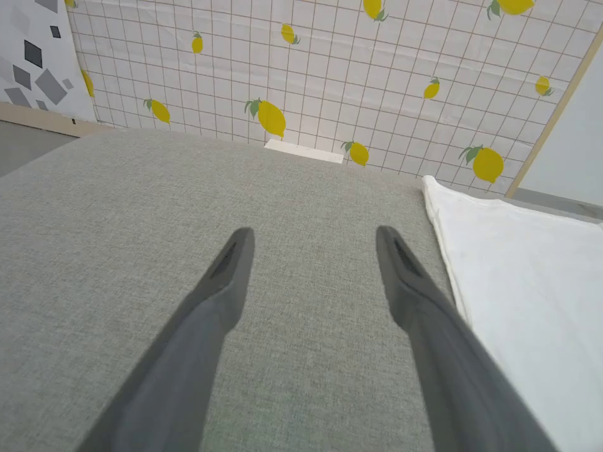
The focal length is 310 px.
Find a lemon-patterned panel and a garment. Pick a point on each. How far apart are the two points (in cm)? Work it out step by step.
Lemon-patterned panel: at (342, 76), depth ≈ 76.5 cm
Garment: at (561, 295), depth ≈ 22.1 cm
Gap in the image plane ≈ 41.7 cm
Depth gap = 76.5 - 22.1 = 54.4 cm
Distance = √(gap in the image plane² + depth gap²) = √(41.7² + 54.4²) = 68.5 cm
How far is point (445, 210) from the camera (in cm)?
29.8
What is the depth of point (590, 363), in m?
0.18
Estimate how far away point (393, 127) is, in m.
0.81
